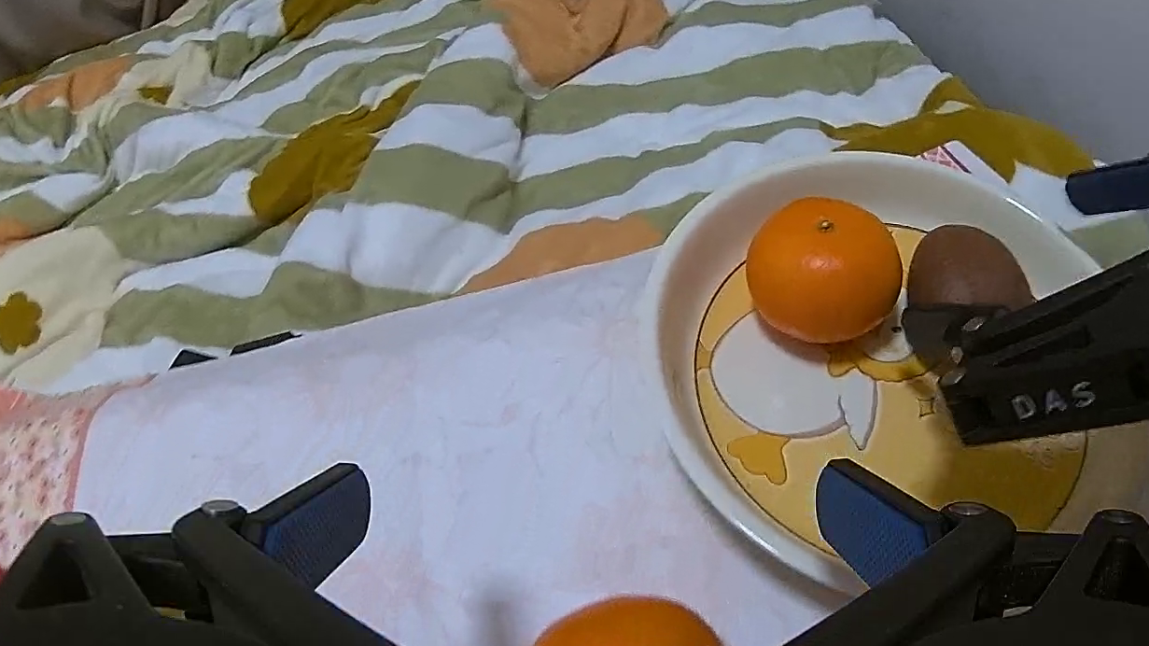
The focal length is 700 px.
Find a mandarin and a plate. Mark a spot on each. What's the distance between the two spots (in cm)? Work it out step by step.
Mandarin: at (822, 267), depth ≈ 23.8 cm
Plate: at (688, 258), depth ≈ 26.5 cm
Gap across the image ≈ 4.5 cm
Depth gap = 26.5 − 23.8 = 2.7 cm
Total distance = √(gap across the image² + depth gap²) = √(4.5² + 2.7²) = 5.2 cm
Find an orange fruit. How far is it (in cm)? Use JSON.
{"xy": [628, 630], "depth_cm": 16.1}
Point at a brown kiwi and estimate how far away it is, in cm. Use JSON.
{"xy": [967, 267], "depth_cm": 23.3}
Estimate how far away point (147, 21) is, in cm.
102.0
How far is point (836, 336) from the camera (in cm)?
24.6
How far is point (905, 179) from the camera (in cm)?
28.8
